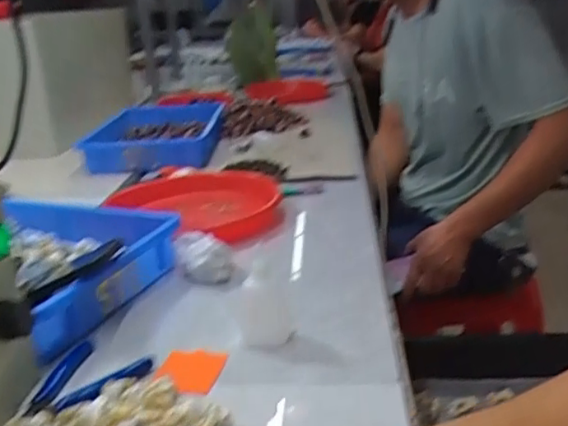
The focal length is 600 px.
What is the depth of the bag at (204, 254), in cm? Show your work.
Endpoints: (175, 257), (232, 257)
Physical size ≈ 6.5 cm
Size in pixels = 232 − 175 = 57 px
Depth = focal length × physical size / size in pixels = 600 × 6.5 / 57 = 68.4 cm
